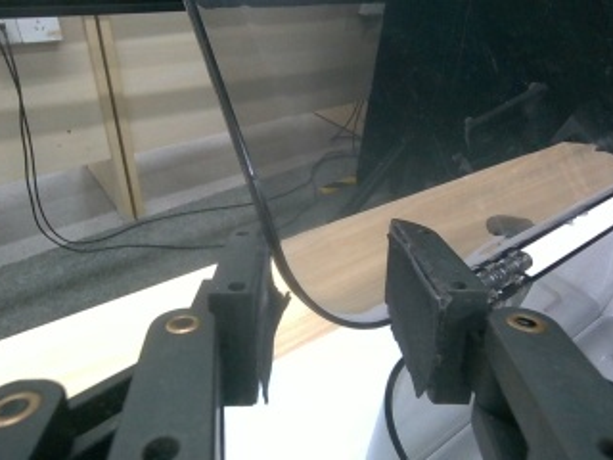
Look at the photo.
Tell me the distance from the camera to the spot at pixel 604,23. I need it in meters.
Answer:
About 0.203 m
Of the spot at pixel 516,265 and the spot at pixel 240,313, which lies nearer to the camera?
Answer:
The spot at pixel 240,313
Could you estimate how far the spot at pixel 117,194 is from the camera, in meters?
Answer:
About 1.334 m
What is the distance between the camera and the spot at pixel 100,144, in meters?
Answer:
About 1.176 m
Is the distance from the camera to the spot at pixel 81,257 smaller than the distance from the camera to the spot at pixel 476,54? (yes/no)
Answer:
No
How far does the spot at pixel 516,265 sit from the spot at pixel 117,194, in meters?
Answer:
About 1.398 m
